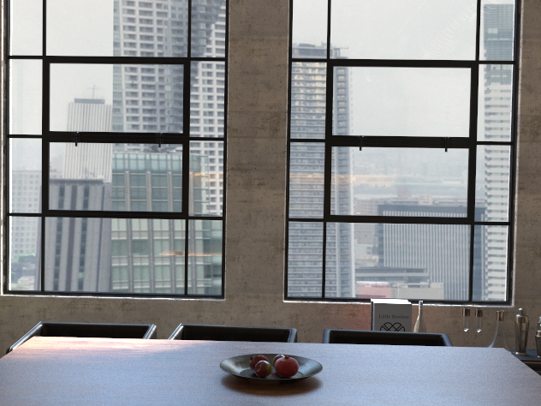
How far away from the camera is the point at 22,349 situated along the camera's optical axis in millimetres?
3597

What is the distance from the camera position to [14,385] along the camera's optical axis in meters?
2.99

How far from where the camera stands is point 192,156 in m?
5.99

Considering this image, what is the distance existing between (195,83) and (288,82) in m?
0.73

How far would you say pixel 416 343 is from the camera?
4278mm

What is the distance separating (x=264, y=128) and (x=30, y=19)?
205cm

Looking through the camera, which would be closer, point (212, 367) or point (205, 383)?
point (205, 383)

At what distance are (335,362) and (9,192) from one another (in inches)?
141

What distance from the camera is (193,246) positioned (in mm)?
6014

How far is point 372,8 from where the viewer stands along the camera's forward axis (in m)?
5.94

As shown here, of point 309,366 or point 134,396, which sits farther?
point 309,366

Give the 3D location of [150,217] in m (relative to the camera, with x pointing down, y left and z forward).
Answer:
(0.11, 0.95, 6.00)

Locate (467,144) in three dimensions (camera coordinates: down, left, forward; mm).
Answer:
(-456, -1534, 5961)

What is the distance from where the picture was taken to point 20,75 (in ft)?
19.6

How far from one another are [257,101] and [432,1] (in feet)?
5.14

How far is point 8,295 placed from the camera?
599 cm

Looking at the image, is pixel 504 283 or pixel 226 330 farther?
pixel 504 283

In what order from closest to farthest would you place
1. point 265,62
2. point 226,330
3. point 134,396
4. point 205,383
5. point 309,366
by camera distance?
point 134,396 < point 205,383 < point 309,366 < point 226,330 < point 265,62

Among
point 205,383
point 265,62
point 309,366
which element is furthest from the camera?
point 265,62

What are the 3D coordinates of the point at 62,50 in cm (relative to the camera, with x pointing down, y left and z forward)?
(-121, 165, 597)

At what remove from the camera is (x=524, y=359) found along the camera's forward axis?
5378 mm

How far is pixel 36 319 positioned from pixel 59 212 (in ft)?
2.83

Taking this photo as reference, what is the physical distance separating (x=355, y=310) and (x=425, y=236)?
79cm
